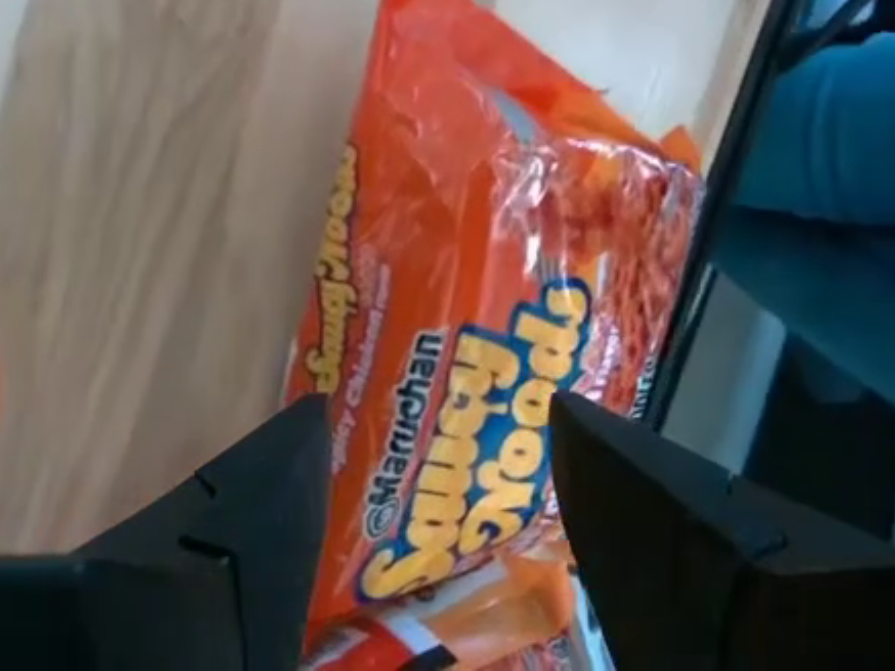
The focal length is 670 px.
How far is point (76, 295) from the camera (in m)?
0.136
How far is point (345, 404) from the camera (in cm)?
14.3
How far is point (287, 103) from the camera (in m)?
0.152
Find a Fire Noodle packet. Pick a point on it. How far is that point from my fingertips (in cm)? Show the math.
Where the fingertips would meet: pixel (440, 424), depth ≈ 11.0 cm
Fire Noodle packet: pixel (506, 232), depth ≈ 14.3 cm
Ahead = object depth − fingertip depth = 14.3 − 11.0 = 3.3 cm
Right of the fingertips ≈ 1.7 cm
Down from the fingertips ≈ -3.6 cm
Total distance = √(ahead² + right² + down²) = √(3.3² + 1.7² + (-3.6)²) = 5.2 cm
